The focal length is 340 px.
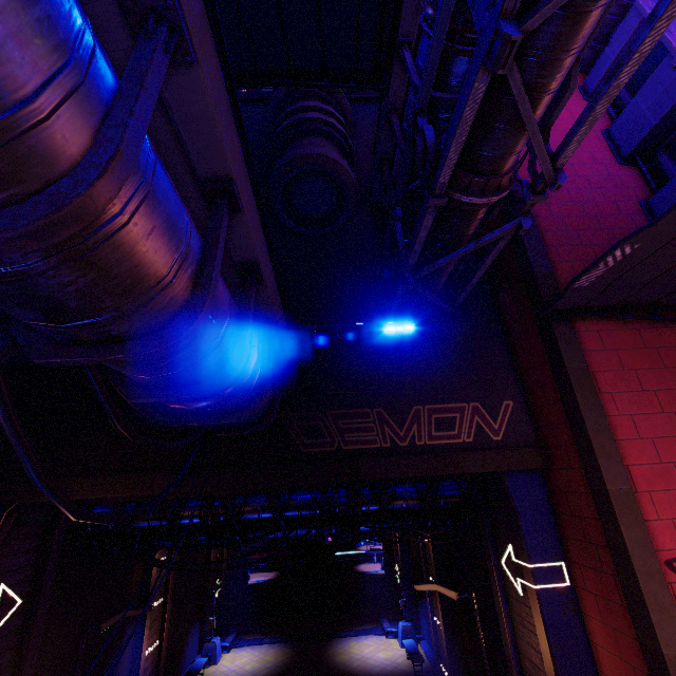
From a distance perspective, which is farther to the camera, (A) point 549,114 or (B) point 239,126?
(A) point 549,114

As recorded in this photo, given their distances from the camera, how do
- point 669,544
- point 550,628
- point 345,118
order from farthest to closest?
point 345,118, point 550,628, point 669,544

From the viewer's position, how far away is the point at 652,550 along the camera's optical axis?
20.3 ft

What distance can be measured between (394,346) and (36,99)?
912cm

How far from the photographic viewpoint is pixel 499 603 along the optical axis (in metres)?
9.54

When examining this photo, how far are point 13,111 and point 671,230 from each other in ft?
25.7

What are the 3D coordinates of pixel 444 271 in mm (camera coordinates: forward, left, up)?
(8883, -2790, 1735)

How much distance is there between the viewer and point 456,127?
5.05 m

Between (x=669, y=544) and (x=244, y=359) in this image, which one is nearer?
(x=244, y=359)

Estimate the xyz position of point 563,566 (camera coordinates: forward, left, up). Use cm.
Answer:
(798, -533, -540)

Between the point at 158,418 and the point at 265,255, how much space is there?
134 inches

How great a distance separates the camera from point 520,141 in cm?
550

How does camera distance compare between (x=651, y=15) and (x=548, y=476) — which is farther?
(x=548, y=476)

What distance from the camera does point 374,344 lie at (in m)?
10.1

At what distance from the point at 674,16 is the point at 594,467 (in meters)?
7.15

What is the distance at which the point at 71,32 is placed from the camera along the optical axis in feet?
5.47

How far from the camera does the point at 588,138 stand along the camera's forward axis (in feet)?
35.3

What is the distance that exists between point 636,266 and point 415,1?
277 inches

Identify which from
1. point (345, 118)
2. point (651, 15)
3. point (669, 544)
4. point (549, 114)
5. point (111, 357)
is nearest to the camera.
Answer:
point (111, 357)

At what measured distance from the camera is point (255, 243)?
4605mm

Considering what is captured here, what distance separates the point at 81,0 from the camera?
2.29m

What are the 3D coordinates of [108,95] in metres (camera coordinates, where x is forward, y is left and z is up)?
(1.95, 1.32, 1.40)

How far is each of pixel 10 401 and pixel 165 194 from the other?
102 inches
